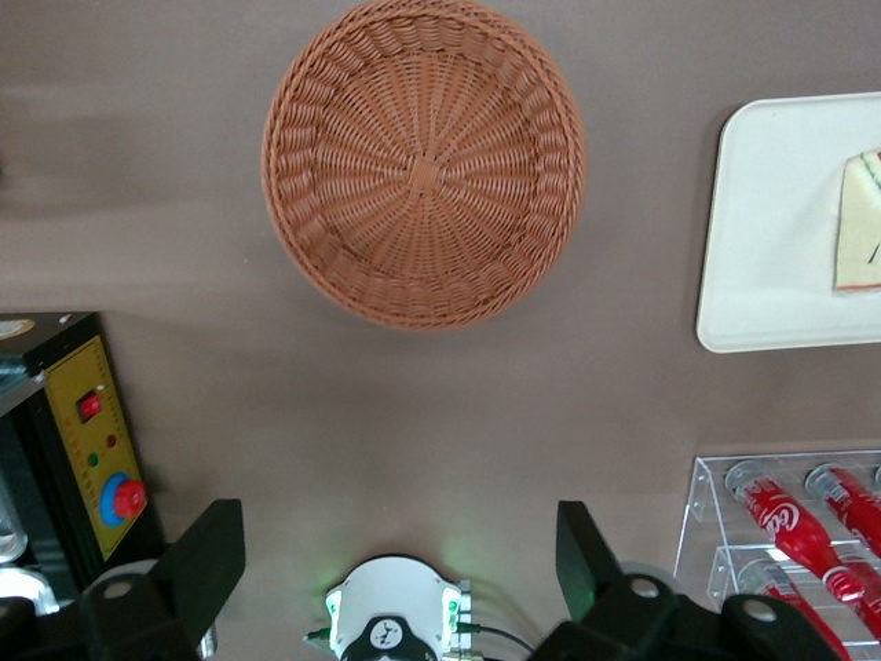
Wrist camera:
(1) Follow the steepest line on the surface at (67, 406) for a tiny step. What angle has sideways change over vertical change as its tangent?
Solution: About 1 degree
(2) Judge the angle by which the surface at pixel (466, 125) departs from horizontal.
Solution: About 1 degree
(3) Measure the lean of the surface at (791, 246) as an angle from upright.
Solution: About 90 degrees
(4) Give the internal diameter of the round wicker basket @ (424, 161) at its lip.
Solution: About 0.273 m
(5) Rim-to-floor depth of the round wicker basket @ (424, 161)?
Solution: About 0.047 m
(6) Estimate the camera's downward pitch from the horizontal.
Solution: About 68 degrees
